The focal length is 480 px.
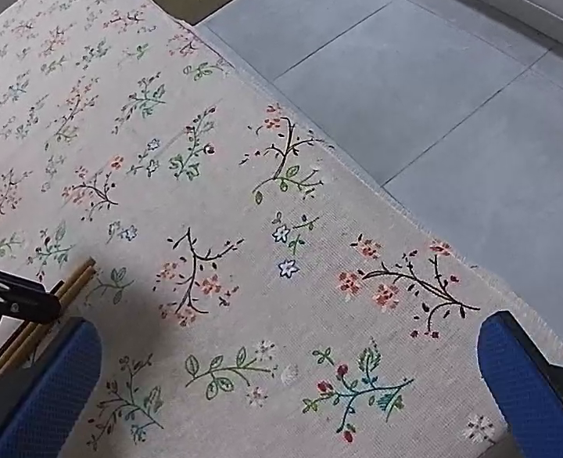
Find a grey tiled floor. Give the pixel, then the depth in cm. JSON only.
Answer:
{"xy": [496, 88], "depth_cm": 61.6}

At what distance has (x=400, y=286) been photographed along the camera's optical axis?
0.642 feet

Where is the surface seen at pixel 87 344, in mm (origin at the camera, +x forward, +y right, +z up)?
(106, -46, -28)

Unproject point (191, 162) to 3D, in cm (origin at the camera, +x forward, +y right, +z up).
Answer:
(28.1, -5.4, 3.9)

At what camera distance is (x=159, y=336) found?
0.230 metres

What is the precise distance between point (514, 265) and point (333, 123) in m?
0.332

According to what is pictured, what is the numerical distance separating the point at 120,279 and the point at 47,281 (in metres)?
0.063

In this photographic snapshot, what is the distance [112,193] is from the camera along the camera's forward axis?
29.6cm

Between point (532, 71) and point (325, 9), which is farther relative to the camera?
point (325, 9)

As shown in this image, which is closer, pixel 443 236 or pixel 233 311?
pixel 233 311

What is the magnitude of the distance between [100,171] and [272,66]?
1.817 ft

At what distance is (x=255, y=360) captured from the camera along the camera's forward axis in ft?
0.672

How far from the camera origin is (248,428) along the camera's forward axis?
0.190m

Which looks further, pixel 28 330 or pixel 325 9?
pixel 325 9

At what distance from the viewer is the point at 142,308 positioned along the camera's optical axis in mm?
242

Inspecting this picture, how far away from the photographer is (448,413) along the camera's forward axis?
165mm

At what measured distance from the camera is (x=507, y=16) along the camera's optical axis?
0.675m
